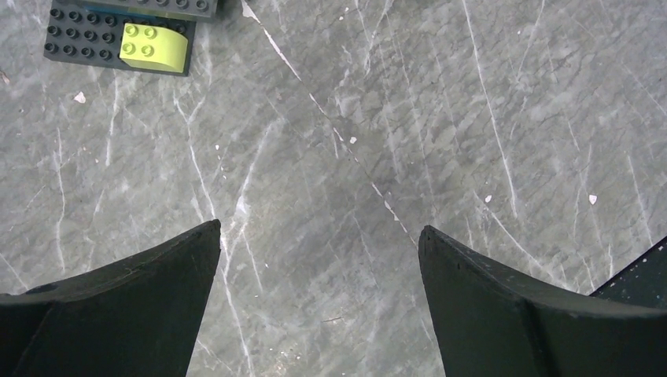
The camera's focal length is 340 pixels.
Q1. Does the yellow-green brick @ (153, 46) fit in 0.65 inches of space side to side? (Y/N)
A1. N

Q2. Could you estimate how far the yellow-green brick @ (153, 46) is from the camera? (Unit: inches) Roughly is fine.
A2. 11 inches

